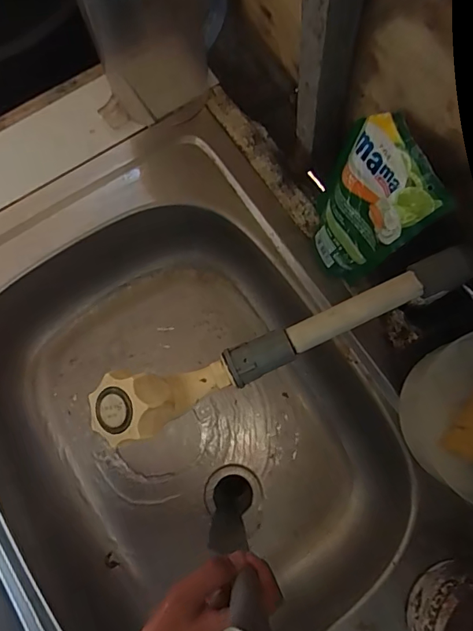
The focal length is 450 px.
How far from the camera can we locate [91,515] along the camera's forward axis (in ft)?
1.760

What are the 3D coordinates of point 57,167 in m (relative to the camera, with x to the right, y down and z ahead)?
(-0.213, -0.176, 0.532)

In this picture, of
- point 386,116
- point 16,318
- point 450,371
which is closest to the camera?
point 386,116

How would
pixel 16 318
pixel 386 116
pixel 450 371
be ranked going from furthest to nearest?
pixel 16 318 → pixel 450 371 → pixel 386 116

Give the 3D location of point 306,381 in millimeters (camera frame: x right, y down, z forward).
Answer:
(89, 85, 572)

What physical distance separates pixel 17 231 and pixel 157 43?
11.73 inches

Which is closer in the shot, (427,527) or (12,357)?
(427,527)

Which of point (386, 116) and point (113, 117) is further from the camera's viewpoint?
point (113, 117)

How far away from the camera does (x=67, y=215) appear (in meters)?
0.516

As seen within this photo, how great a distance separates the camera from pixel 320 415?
1.851 ft

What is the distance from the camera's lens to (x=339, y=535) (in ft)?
1.670

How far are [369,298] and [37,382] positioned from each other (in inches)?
16.88

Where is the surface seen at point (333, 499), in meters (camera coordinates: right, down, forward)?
(0.116, 0.218, 0.531)

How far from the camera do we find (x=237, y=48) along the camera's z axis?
55.6cm

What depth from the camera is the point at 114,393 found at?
0.953 ft

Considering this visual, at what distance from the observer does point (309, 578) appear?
48.1 cm

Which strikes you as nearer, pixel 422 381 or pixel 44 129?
pixel 422 381

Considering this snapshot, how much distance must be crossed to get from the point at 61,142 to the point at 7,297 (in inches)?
7.77

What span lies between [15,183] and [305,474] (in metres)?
0.490

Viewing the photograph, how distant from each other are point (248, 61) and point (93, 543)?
24.25 inches

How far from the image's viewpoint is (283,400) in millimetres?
571

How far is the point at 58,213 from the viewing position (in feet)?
1.689

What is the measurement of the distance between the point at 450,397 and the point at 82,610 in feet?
1.485
